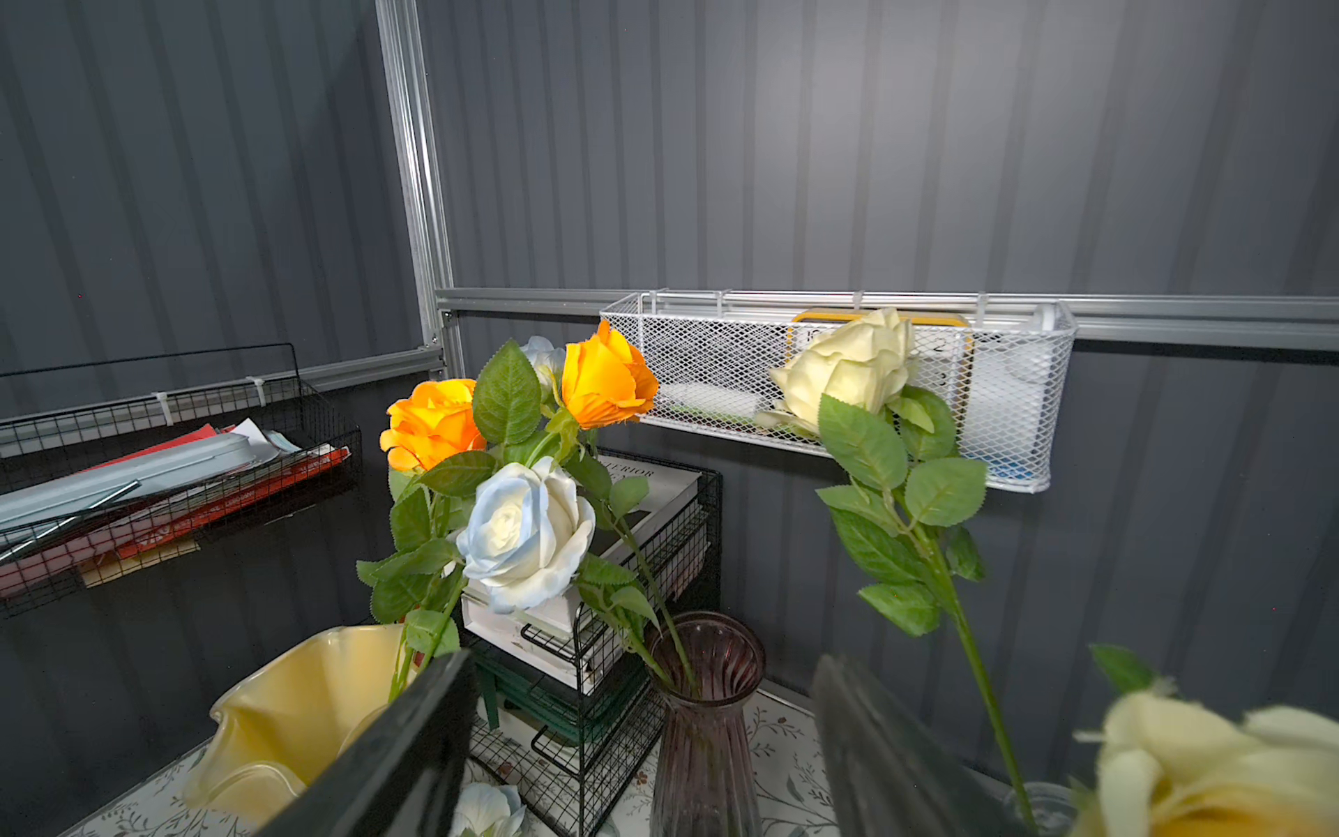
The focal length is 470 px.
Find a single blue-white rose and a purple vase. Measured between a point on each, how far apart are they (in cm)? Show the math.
Single blue-white rose: at (525, 538), depth ~ 25.4 cm
Purple vase: at (706, 725), depth ~ 34.1 cm
Difference in the image plane ~ 18.6 cm
Depth difference = 34.1 - 25.4 = 8.7 cm
Straight-line distance = sqrt(difference in the image plane**2 + depth difference**2) = sqrt(18.6**2 + 8.7**2) = 20.5 cm
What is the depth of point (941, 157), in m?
0.41
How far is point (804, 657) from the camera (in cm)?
59.8
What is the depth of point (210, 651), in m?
0.60
